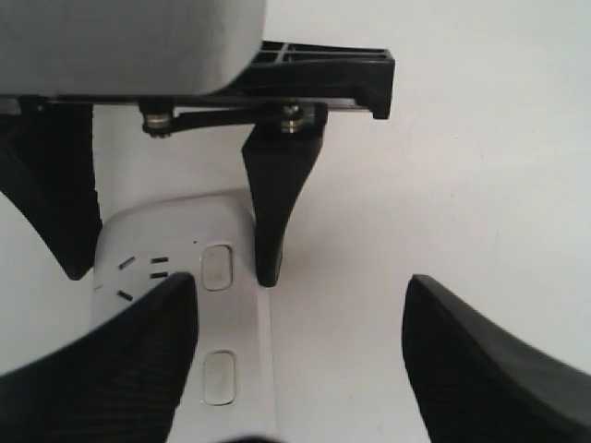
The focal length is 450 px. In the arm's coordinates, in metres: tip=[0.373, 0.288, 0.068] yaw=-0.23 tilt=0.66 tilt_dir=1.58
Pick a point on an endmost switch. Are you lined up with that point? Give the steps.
Endmost switch: pixel (220, 364)
Spot straight below the gripper: (327, 334)
Error right in the picture ≈ -0.039 m
Error up in the picture ≈ -0.012 m
Picture right, in the arm's axes = (cos(yaw), sin(yaw)) = (cos(-0.23), sin(-0.23)) = (0.974, -0.228)
Picture up, in the arm's axes = (-sin(yaw), cos(yaw)) = (0.228, 0.974)
Move = error right × picture right + error up × picture up = -0.039 × (0.974, -0.228) + (-0.012) × (0.228, 0.974) = (-0.041, -0.003) m
Goal = tip + move = (0.373, 0.288) + (-0.041, -0.003) = (0.332, 0.285) m
Length of the move = √((-0.041)² + (-0.003)²) = 0.041 m
Lined up (within 0.02 m)? 0.041 ≥ 0.02, so no
